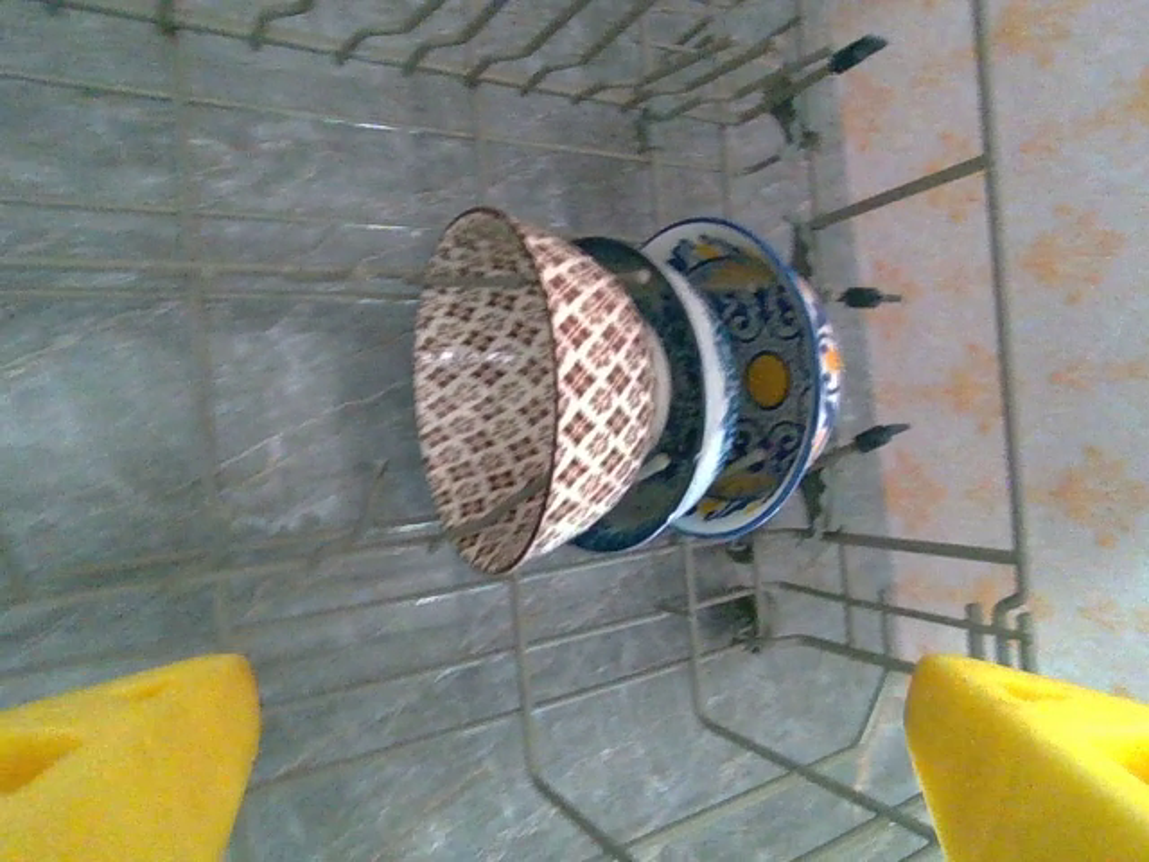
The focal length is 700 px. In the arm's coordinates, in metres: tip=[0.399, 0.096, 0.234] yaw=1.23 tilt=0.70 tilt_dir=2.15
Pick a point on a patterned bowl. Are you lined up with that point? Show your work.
Patterned bowl: pixel (532, 340)
Going straight down, the gripper lands at: (343, 551)
Offset right in the image ~ 0.062 m
Offset up in the image ~ 0.083 m
Image right, in the arm's axes = (cos(yaw), sin(yaw)) = (cos(1.23), sin(1.23)) = (0.334, 0.942)
Image up, in the arm's axes = (-sin(yaw), cos(yaw)) = (-0.942, 0.334)
Move = offset right * image right + offset up * image up = 0.062 * (0.334, 0.942) + 0.083 * (-0.942, 0.334) = (-0.057, 0.086) m
Goal = tip + move = (0.399, 0.096) + (-0.057, 0.086) = (0.342, 0.182) m
Distance to move = sqrt((-0.057)**2 + 0.086**2) = 0.103 m
Lined up (within 0.02 m)? 0.103 >= 0.02, so no
